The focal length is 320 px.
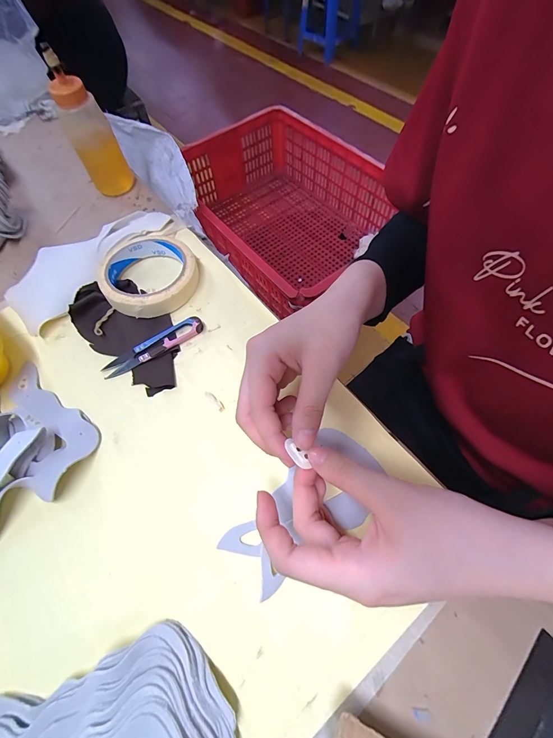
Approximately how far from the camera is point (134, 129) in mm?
627

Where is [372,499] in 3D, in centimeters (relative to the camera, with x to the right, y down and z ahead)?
(5.1, 7.0, 17.2)

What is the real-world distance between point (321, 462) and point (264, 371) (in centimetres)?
6.7

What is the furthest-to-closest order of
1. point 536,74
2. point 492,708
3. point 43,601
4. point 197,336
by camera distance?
1. point 197,336
2. point 43,601
3. point 492,708
4. point 536,74

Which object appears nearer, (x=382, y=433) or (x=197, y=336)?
(x=382, y=433)

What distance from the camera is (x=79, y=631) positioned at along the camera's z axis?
0.216 meters

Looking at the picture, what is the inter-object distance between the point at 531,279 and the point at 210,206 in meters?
0.975

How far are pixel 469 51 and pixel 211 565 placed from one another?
36.5 centimetres

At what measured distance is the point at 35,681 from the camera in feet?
0.663

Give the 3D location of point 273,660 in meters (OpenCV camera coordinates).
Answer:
(-0.002, 0.186, 0.205)

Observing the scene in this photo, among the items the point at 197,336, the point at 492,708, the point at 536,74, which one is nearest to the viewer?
the point at 536,74

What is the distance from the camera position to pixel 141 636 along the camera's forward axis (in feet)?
0.676

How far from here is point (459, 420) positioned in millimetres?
310

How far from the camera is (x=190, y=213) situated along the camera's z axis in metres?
0.662

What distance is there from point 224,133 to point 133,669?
1086mm

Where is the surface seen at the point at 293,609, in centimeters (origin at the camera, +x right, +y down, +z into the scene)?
(1.2, 16.3, 21.7)

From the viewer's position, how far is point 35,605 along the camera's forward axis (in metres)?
0.223

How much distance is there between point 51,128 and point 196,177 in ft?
1.493

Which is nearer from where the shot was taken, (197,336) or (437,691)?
(437,691)

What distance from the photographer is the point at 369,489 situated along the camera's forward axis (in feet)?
0.574

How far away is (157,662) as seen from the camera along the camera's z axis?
0.645 ft

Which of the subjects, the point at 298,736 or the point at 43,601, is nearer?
the point at 298,736

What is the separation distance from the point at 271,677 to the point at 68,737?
0.382 feet
